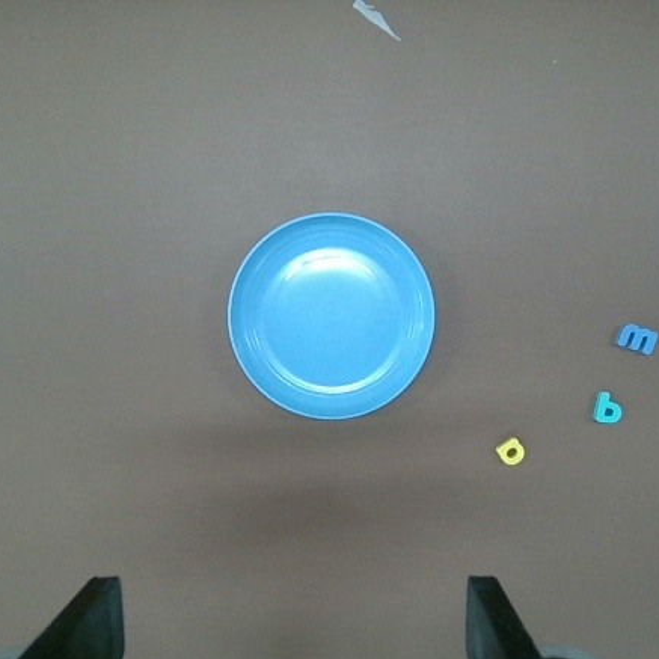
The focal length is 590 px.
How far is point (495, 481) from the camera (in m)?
0.606
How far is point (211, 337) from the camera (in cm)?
58.6
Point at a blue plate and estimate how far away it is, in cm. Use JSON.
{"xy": [331, 302], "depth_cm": 57.3}
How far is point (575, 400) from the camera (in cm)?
59.4
